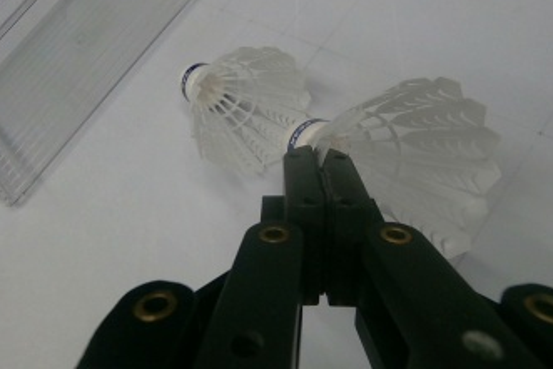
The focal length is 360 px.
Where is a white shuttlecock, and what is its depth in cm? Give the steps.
Location: (244, 92)
Edges: (235, 53), (265, 164)
Span in the image = sqrt((265 - 235)**2 + (164 - 53)**2) = 115 px
Actual span ~ 6.0 cm
Distance from the camera = focal length * actual span / span in the image = 360 * 6.0 / 115 = 18.8 cm
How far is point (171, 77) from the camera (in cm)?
24.8
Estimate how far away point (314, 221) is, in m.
0.082
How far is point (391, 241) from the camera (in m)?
0.072
